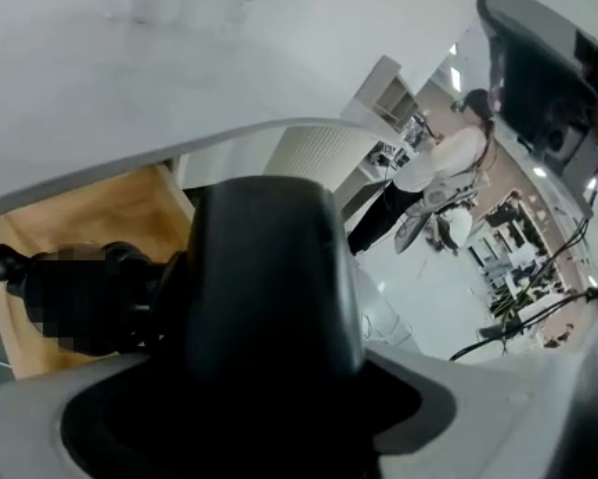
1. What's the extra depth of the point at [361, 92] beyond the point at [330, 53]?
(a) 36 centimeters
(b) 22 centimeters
(a)
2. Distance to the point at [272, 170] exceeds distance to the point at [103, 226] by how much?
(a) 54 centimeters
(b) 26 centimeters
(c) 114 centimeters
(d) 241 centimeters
(a)
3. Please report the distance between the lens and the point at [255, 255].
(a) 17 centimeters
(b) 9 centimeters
(b)
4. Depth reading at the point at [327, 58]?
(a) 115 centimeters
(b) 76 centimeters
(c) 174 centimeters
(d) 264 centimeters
(b)
